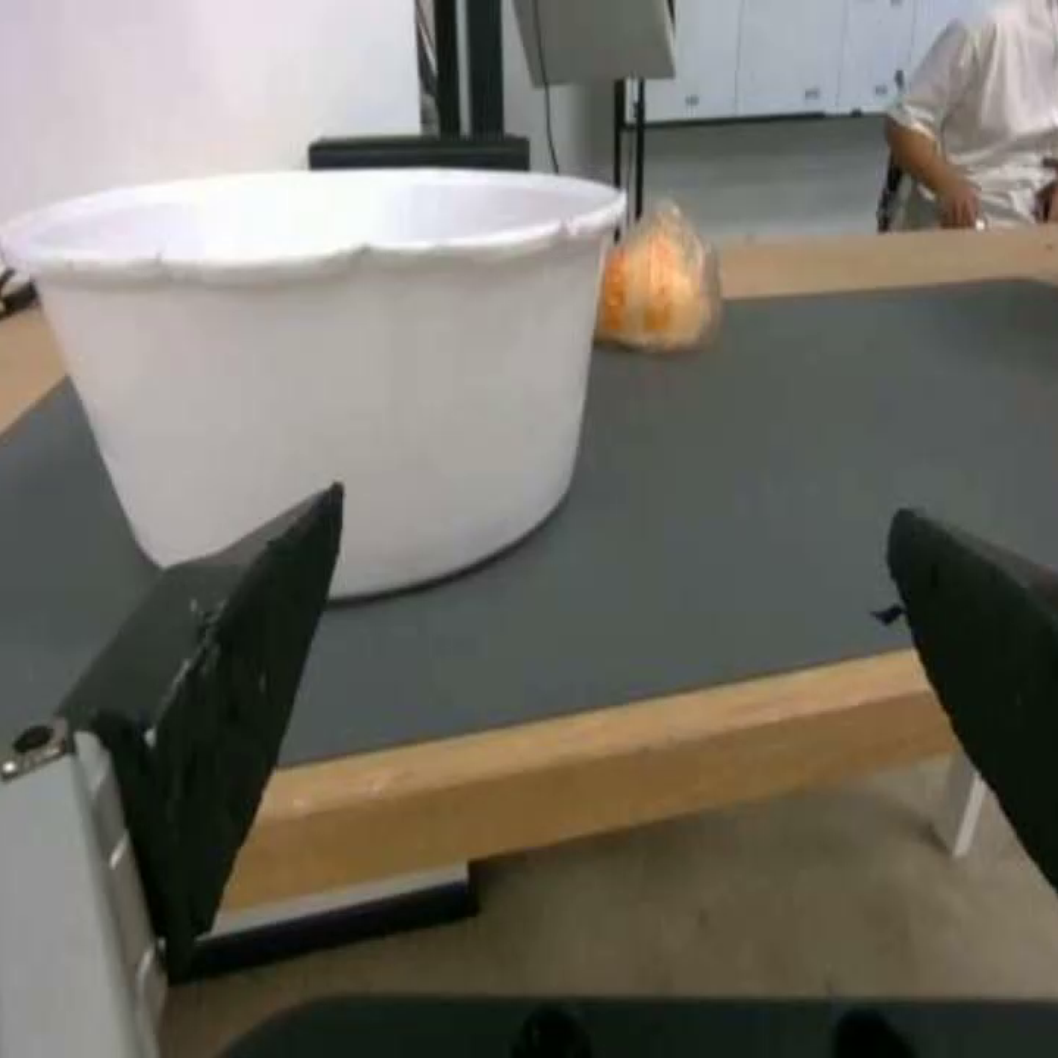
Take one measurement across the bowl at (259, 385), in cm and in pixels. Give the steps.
Actual size ≈ 18.7 cm
Endpoints: (75, 389), (588, 380)
Size in the image = √((588 − 75)² + (389 − 380)²) = 513 px
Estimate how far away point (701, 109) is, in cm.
274.9
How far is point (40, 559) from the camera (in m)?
0.272
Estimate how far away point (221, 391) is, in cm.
22.5
